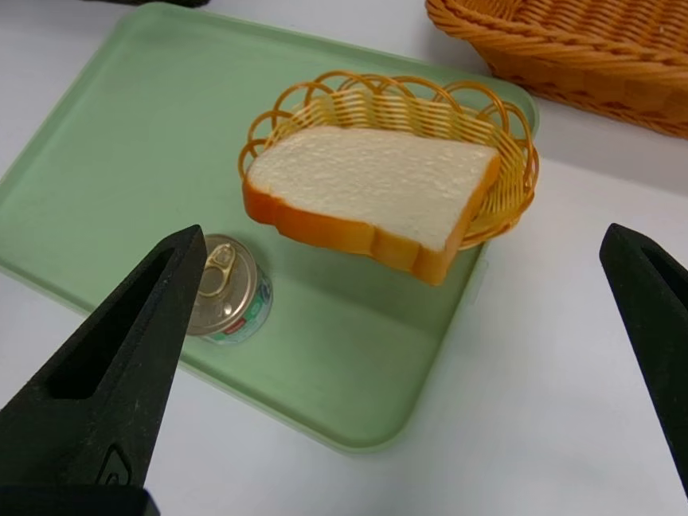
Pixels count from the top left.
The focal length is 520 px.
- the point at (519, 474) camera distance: 274 millimetres
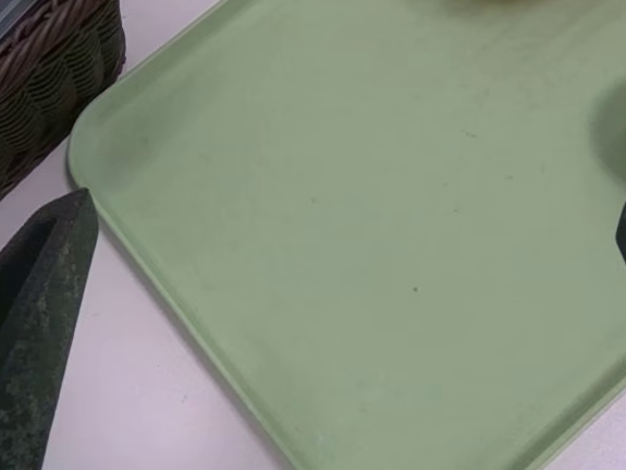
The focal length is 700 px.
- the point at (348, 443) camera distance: 295 millimetres
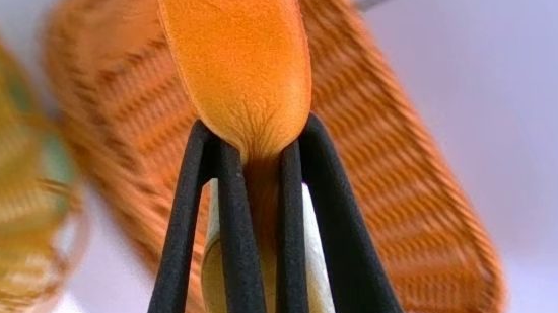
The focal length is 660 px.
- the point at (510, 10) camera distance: 353 millimetres
